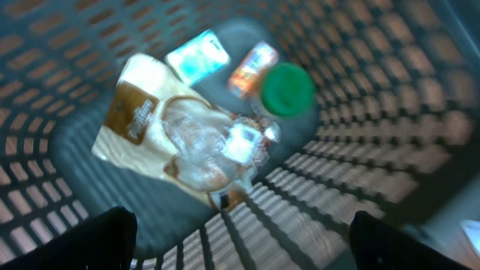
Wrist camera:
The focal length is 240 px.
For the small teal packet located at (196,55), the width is 54 millimeters.
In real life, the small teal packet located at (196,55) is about 76 millimeters long.
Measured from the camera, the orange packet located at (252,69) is 330 millimeters away.
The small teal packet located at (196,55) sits 342 millimeters from the camera.
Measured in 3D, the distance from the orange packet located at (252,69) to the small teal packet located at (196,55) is 81 millimeters.
